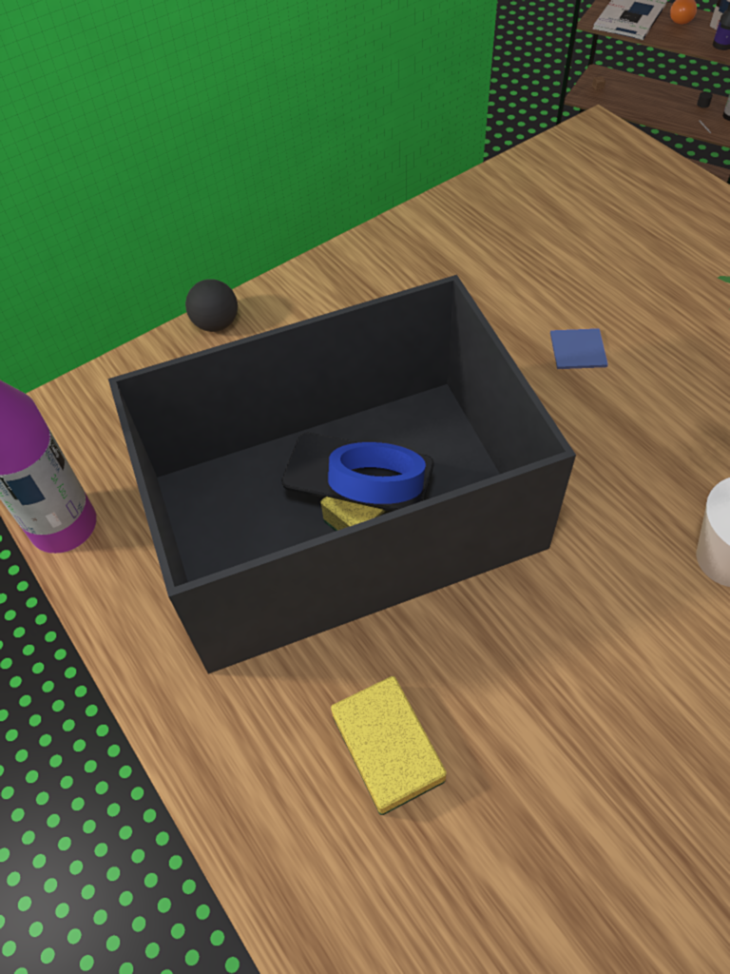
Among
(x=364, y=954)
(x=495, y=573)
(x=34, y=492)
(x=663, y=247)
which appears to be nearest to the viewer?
(x=364, y=954)

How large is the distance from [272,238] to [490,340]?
76.9 centimetres

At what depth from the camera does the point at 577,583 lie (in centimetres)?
87.7

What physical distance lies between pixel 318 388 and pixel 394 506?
0.566 feet

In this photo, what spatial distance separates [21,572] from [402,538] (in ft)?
4.533

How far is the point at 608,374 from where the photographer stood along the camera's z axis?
103.6 centimetres

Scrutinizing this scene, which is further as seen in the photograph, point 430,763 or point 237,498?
point 237,498

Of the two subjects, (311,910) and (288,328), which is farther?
(288,328)

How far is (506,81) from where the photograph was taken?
2.901 meters

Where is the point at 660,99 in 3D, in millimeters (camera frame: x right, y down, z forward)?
(853, -1120, 2426)

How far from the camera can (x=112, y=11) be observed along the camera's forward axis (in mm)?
1073

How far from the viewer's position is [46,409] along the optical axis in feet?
3.411

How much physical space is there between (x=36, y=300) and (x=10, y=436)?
1.978ft

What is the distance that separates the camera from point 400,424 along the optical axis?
39.39 inches

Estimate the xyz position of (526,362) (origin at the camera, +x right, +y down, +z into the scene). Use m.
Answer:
(0.202, -0.155, 1.052)

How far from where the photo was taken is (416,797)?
0.761 metres

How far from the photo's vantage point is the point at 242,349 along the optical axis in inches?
33.93
